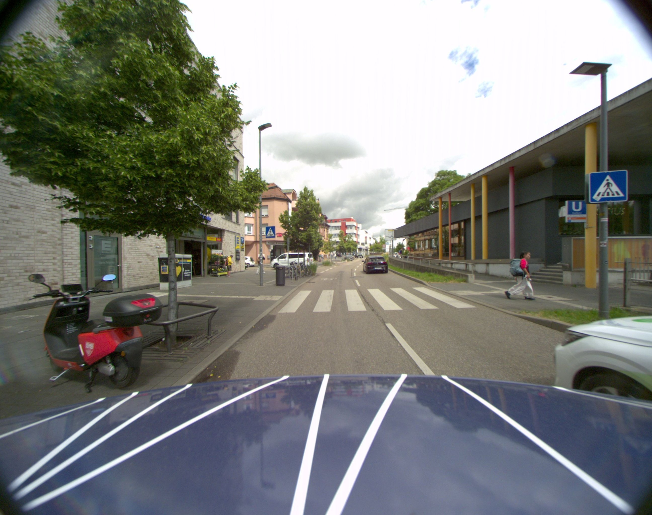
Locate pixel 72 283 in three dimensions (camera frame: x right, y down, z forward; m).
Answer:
(-8.11, 0.74, 7.28)

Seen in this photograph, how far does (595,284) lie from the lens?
29.3 feet

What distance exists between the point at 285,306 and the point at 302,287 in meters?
4.40

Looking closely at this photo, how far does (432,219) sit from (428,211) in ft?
108

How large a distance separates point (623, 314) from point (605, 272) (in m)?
5.73

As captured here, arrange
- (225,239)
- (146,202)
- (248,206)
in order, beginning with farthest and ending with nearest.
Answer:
(225,239) → (248,206) → (146,202)

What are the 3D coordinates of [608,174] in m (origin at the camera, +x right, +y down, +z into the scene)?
(13.61, -4.15, 11.07)

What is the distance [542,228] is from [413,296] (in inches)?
337

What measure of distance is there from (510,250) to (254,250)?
31.0 m

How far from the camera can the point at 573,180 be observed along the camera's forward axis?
11079 mm

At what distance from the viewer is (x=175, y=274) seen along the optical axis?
33.2 feet

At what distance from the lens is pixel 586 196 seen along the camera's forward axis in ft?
14.8

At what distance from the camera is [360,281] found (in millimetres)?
14972

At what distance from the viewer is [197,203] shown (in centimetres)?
348

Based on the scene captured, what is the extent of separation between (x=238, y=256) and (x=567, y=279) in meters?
21.0

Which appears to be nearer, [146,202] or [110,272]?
[146,202]

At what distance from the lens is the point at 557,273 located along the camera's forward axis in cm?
1072

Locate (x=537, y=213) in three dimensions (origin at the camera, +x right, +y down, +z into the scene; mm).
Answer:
(11039, -2466, 12043)

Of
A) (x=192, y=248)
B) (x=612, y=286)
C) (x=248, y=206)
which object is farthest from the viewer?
(x=192, y=248)

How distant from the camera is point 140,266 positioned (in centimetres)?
996

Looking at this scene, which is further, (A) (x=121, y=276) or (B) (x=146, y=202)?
(A) (x=121, y=276)

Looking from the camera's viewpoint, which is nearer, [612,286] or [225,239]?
[612,286]

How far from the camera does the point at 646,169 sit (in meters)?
11.0
